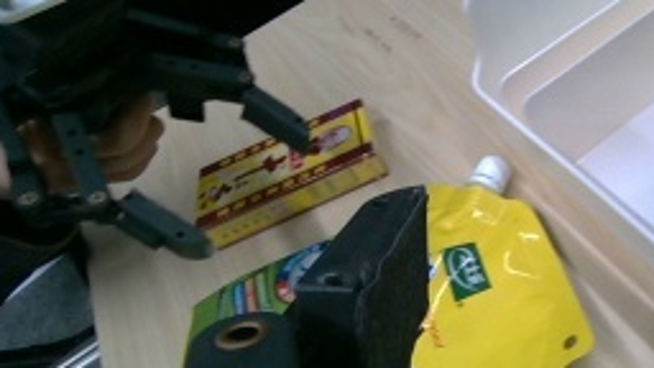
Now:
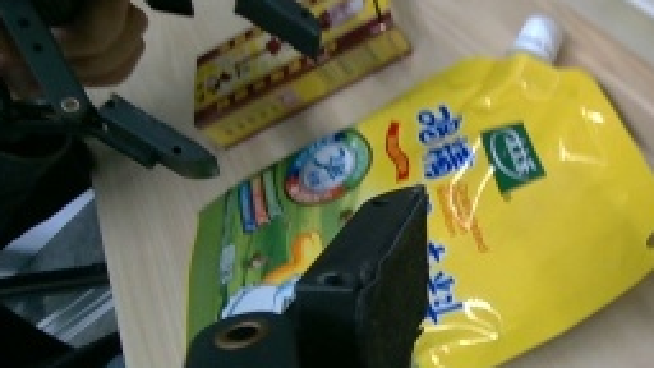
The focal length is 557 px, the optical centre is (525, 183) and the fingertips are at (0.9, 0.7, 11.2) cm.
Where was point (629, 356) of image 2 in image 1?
out of view
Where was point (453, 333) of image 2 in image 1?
out of view
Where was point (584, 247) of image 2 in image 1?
[517, 346]
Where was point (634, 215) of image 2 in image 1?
[556, 322]
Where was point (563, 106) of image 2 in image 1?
[507, 230]
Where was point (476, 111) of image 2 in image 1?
[438, 231]
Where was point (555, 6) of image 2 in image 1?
[506, 145]
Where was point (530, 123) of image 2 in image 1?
[480, 244]
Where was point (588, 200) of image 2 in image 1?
[523, 308]
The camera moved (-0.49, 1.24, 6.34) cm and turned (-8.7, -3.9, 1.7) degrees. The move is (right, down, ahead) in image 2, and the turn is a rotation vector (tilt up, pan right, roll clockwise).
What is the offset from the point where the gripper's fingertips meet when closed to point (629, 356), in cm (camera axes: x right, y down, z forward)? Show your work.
Same point in image 1: out of view, so can't triangulate
Depth by eye ≈ 18.7 cm
Right of the camera = (x - centre x) × depth / focal length = (629 - 525) × 18.7 / 557 = 3.5 cm
Down from the camera = (y - centre y) × depth / focal length = (356 - 183) × 18.7 / 557 = 5.8 cm
From the fingertips = (right, down, depth) - fingertips = (3.5, 5.8, 18.7) - (0.9, 0.7, 11.2) = (2.6, 5.1, 7.5) cm
Between the fingers? no
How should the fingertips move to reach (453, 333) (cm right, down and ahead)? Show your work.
Same point in image 1: out of view, so can't triangulate
Depth by eye ≈ 19.3 cm
Right of the camera = (x - centre x) × depth / focal length = (453 - 525) × 19.3 / 557 = -2.5 cm
Down from the camera = (y - centre y) × depth / focal length = (333 - 183) × 19.3 / 557 = 5.2 cm
From the fingertips = (right, down, depth) - fingertips = (-2.5, 5.2, 19.3) - (0.9, 0.7, 11.2) = (-3.4, 4.5, 8.1) cm
Between the fingers? no
